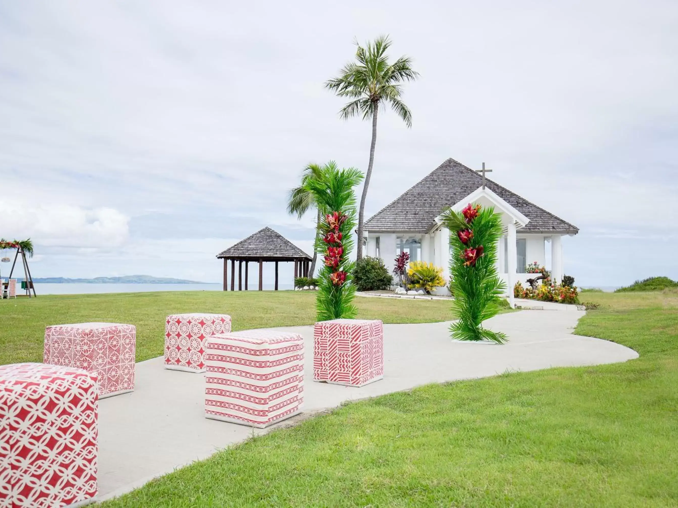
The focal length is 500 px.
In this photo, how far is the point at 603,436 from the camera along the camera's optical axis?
397 cm

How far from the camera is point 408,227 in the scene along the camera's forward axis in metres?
26.4

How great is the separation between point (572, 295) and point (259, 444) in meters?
19.9

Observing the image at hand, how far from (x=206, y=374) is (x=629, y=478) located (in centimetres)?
375

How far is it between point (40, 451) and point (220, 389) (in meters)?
1.92

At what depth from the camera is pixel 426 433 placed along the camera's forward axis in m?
4.21

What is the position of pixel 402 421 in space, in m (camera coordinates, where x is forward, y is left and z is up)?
(4.62, -0.59, -1.55)

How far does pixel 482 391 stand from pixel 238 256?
91.4 feet

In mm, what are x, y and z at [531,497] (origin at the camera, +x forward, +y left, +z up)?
(2987, -1164, -1472)

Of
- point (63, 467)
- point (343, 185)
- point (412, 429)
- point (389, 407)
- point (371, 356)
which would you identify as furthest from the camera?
point (343, 185)

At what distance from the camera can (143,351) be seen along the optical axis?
8.84 meters

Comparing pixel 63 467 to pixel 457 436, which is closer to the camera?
pixel 63 467

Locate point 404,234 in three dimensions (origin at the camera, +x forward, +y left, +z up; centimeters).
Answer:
(2709, -356, 108)

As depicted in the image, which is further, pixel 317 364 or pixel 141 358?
pixel 141 358

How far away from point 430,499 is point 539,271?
25.2 metres

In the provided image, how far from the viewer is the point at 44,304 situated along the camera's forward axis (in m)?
19.2

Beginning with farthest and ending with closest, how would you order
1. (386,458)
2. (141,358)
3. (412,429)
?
(141,358) > (412,429) > (386,458)

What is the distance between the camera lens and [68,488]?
3119 millimetres

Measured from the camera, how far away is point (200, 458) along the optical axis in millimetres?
3885

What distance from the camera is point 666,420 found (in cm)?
433

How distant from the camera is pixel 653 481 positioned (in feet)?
10.3

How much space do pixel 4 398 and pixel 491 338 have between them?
904cm

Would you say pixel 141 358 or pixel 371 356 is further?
pixel 141 358
